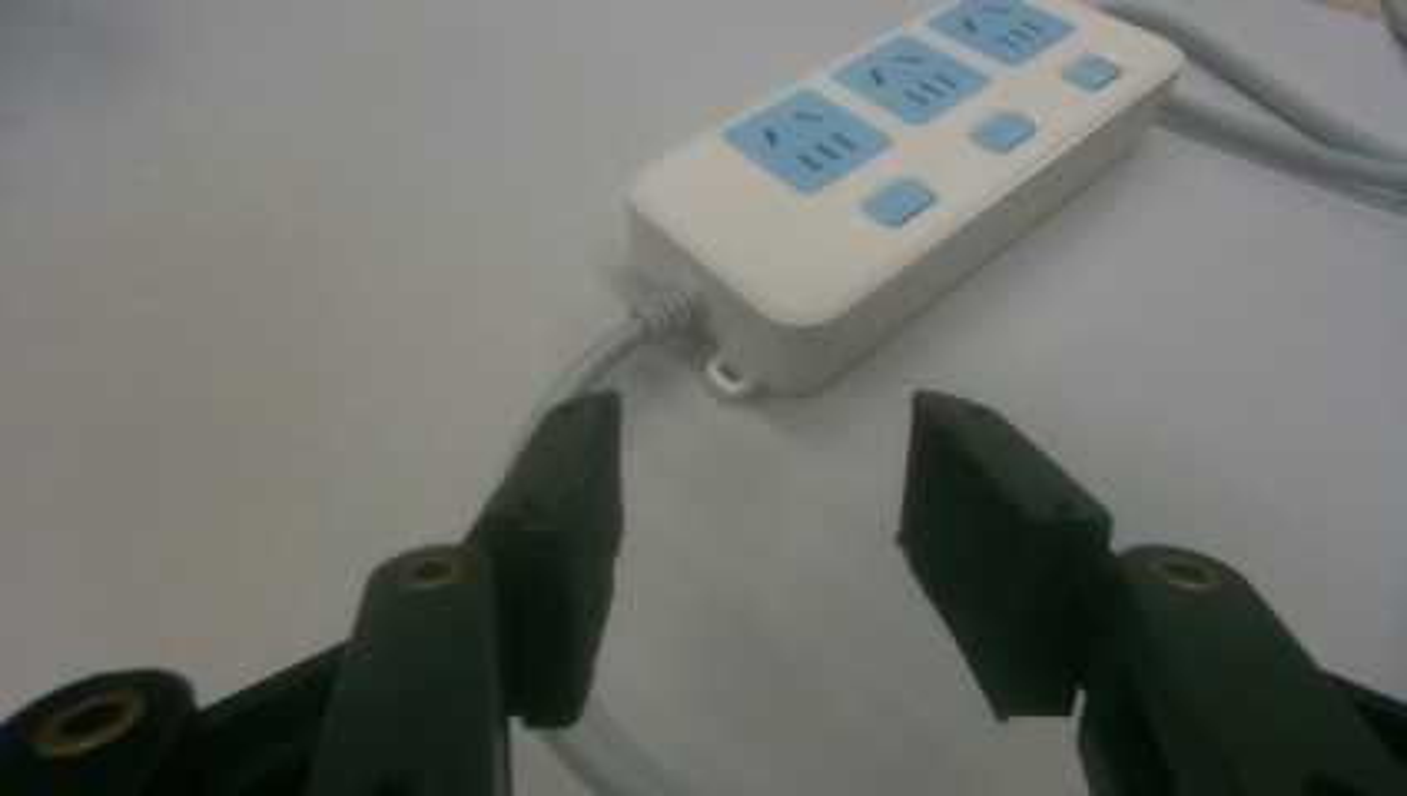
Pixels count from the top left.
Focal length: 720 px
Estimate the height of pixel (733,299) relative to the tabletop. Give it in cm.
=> 2.6
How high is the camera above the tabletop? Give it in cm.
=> 15.2
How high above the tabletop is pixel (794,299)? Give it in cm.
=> 2.9
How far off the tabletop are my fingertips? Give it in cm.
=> 5.4
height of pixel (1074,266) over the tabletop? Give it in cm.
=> 0.0
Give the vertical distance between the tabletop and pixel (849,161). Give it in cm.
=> 2.9
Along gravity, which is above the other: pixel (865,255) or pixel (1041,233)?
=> pixel (865,255)
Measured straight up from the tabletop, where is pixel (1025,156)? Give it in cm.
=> 2.9
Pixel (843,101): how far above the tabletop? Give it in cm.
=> 2.9
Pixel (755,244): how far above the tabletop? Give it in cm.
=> 2.9
